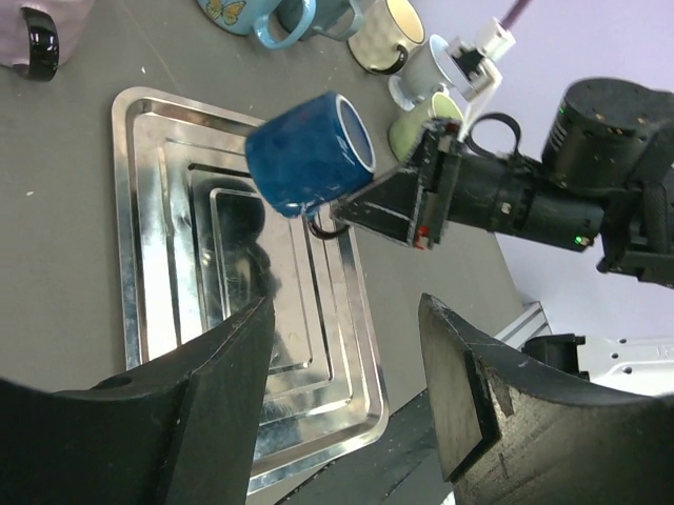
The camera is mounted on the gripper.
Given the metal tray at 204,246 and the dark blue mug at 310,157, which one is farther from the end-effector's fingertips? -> metal tray
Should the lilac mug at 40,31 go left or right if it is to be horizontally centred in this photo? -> right
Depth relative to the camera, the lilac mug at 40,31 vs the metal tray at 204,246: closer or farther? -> closer
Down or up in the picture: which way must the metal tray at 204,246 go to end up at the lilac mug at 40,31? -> up
